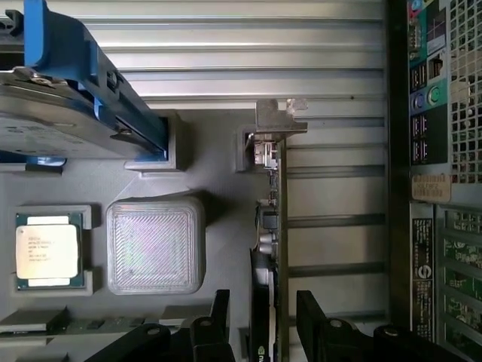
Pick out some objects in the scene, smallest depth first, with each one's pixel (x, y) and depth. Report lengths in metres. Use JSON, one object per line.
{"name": "clear plastic box", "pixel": [156, 246], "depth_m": 0.086}
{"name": "CPU processor chip", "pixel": [43, 251], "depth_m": 0.206}
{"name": "gray fixture plate", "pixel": [230, 238], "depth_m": 0.231}

